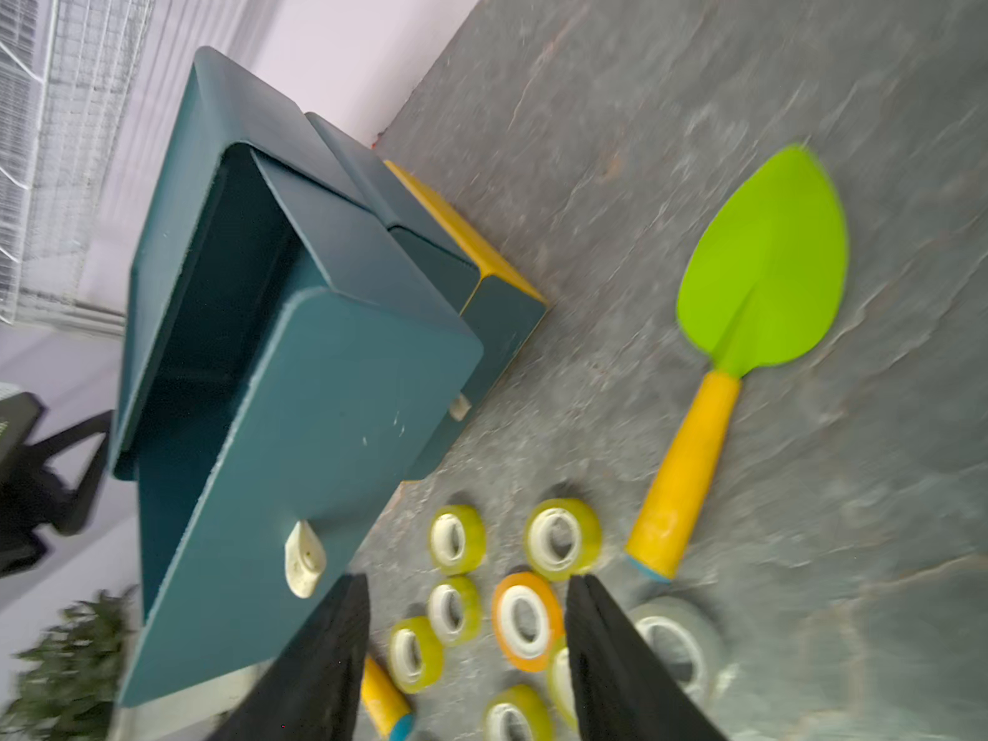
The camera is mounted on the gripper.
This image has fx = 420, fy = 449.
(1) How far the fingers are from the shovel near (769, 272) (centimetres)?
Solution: ~22.2 cm
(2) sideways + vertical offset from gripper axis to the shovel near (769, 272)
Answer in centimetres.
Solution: right 15.8 cm; up 3.1 cm
